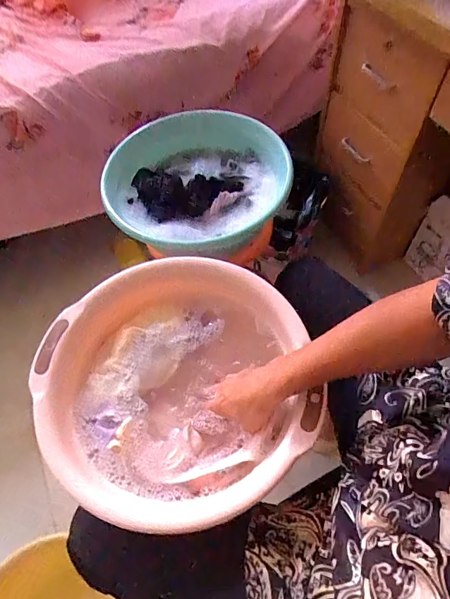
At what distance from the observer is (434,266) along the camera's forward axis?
123.1 cm

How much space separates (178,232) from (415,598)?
57.0 centimetres

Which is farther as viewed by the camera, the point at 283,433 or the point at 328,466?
the point at 328,466

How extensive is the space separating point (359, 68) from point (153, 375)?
746 mm

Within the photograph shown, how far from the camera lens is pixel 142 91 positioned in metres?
0.993

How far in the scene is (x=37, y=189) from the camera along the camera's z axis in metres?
1.083

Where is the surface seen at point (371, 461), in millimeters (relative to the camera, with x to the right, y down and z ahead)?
(140, 156, 376)

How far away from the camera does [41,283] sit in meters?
1.286

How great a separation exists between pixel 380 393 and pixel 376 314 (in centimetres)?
16.7

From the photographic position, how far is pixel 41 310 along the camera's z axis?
1.319 meters

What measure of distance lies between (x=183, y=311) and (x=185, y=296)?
26mm

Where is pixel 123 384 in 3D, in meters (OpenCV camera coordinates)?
(-0.147, 0.124, 0.571)

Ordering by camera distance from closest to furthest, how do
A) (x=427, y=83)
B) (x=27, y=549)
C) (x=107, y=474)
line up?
(x=107, y=474)
(x=27, y=549)
(x=427, y=83)

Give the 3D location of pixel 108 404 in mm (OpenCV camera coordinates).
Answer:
(-166, 149, 559)

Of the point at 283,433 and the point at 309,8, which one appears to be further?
the point at 309,8

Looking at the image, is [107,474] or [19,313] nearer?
[107,474]

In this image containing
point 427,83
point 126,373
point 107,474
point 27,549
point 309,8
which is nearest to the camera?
point 107,474

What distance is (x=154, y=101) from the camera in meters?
1.072

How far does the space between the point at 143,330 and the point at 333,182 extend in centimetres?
87.2

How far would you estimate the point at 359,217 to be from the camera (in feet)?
4.280

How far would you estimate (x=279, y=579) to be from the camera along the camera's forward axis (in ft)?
1.423

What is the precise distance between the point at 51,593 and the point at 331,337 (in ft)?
2.679

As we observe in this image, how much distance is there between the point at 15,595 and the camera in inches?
30.63
